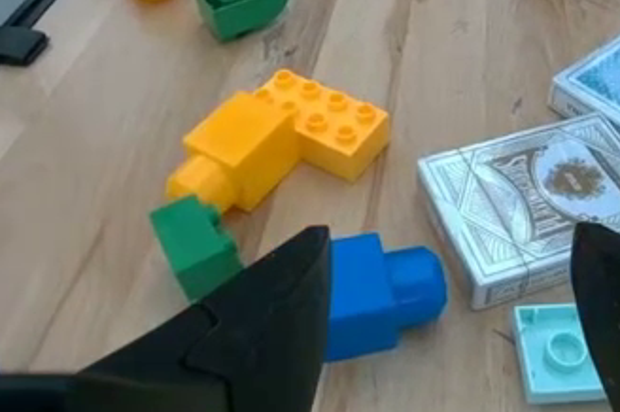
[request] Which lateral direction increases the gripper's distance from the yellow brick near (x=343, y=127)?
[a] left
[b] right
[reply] [b] right
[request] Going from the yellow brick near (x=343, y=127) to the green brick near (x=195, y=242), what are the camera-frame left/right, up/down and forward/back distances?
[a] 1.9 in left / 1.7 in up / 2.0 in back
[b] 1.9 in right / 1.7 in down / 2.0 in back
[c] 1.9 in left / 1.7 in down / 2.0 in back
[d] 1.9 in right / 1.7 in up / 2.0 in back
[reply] [c] 1.9 in left / 1.7 in down / 2.0 in back
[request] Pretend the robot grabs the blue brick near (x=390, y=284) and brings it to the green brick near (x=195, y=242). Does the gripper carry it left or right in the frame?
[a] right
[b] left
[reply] [b] left
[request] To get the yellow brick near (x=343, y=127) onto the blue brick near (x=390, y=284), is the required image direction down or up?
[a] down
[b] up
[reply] [a] down
